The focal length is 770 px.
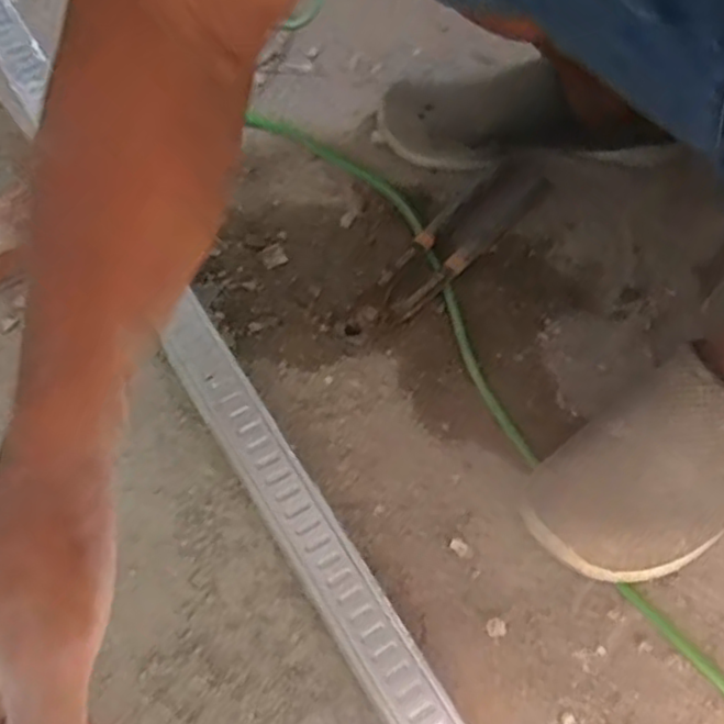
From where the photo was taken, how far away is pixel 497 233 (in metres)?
0.606

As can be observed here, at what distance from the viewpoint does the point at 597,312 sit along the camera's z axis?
1.909 feet

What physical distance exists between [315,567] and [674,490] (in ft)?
0.720

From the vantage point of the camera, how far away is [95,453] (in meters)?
0.306

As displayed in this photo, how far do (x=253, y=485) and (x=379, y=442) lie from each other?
0.335 ft

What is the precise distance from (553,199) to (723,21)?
260mm

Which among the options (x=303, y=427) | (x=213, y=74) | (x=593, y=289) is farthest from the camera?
(x=593, y=289)

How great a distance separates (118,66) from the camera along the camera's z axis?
30.9cm

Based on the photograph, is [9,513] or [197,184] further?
[197,184]

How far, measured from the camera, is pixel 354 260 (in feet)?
1.982

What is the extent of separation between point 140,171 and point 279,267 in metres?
0.284

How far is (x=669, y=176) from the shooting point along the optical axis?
65.1 centimetres

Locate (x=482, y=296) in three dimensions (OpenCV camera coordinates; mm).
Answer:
(92, -50, 588)

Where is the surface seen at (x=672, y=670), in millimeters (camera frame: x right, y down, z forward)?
(186, 184, 454)

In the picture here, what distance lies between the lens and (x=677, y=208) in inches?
25.15

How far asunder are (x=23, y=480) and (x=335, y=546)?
204 mm

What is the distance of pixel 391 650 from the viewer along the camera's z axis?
0.417m

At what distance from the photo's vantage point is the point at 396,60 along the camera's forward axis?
28.78 inches

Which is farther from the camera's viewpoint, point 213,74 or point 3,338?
point 3,338

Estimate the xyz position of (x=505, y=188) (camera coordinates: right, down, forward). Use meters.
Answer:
(0.116, -0.140, 0.621)

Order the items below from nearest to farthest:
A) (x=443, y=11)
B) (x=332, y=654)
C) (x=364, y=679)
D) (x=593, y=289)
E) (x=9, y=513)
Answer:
(x=9, y=513)
(x=364, y=679)
(x=332, y=654)
(x=593, y=289)
(x=443, y=11)

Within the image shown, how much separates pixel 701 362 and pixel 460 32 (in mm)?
443

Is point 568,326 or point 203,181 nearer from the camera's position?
point 203,181
